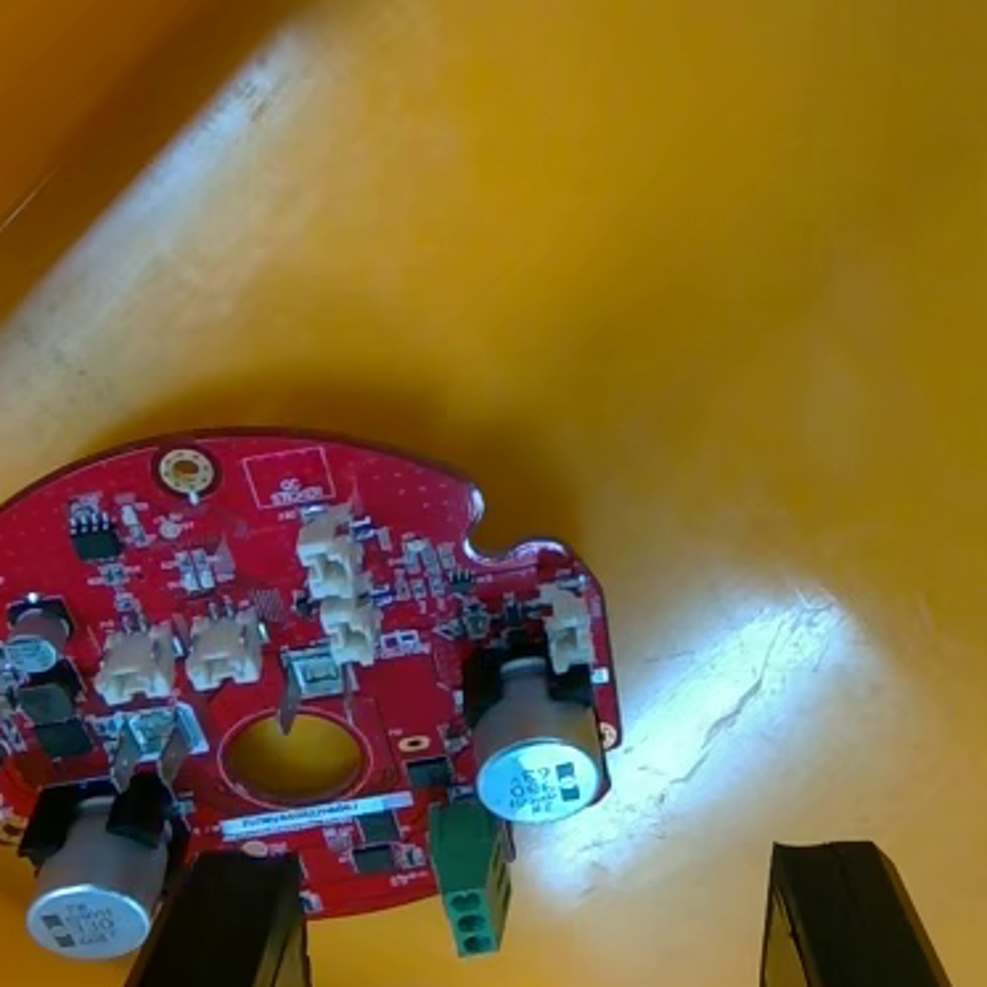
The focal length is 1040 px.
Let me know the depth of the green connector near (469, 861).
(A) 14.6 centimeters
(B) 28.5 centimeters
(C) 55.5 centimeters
(A)
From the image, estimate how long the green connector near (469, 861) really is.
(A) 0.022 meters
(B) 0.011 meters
(A)
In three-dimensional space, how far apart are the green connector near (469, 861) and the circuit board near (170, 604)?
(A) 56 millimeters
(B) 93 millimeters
(A)
